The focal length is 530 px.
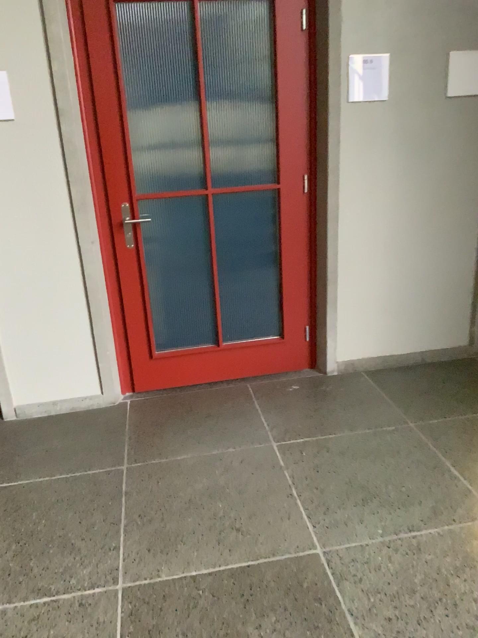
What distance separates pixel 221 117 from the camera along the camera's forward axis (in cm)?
270

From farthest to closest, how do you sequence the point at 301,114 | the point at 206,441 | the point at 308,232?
the point at 308,232 → the point at 301,114 → the point at 206,441

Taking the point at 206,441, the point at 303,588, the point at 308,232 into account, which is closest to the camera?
the point at 303,588

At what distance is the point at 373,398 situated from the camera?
9.34ft

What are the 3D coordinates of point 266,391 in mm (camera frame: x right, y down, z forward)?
(160, 447, 2990)

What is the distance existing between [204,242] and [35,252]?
0.86m

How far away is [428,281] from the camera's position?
122 inches

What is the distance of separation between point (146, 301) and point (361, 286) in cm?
122

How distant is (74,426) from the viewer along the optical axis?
2.73m

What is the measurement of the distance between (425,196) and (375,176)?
0.32 m

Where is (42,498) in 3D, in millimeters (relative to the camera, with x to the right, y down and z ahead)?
(-810, 771, 2195)

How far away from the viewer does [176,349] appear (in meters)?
3.02

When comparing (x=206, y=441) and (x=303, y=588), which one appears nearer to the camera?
(x=303, y=588)

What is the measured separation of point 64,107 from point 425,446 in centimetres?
229

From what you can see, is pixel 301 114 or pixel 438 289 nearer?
pixel 301 114

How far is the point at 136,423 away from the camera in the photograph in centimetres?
273

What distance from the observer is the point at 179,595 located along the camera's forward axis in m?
1.70

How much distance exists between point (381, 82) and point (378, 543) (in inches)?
85.3

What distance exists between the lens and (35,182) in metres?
2.54

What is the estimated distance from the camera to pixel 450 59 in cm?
273

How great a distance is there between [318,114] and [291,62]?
0.29 metres

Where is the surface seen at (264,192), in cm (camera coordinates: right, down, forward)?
(14, -64, 284)

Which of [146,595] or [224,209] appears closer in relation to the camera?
[146,595]
